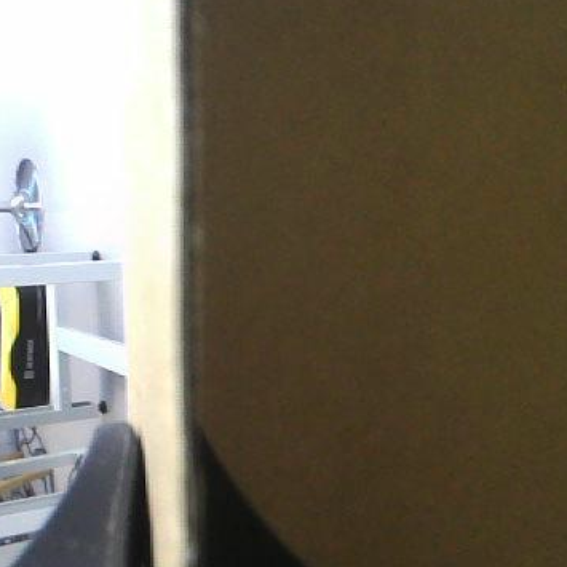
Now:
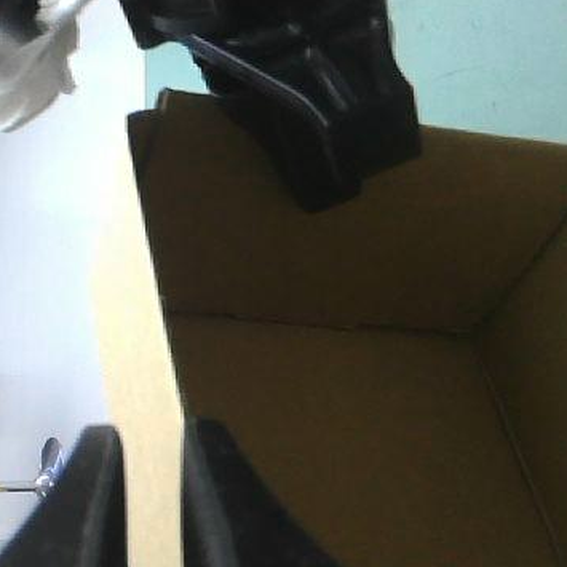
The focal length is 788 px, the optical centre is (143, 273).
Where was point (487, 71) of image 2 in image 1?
out of view
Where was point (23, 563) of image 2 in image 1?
on the gripper
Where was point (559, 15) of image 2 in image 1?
out of view
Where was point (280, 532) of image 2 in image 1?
on the gripper
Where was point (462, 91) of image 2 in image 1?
out of view
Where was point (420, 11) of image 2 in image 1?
out of view
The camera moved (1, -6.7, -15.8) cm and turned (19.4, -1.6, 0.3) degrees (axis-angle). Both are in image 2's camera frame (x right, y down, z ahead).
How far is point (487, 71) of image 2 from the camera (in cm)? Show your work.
Match in image 1: out of view, so can't triangulate
Depth ~ 37.6 cm
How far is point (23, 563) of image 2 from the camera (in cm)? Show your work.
Match in image 1: it moves with the camera, so can't triangulate
Depth ~ 8.0 cm
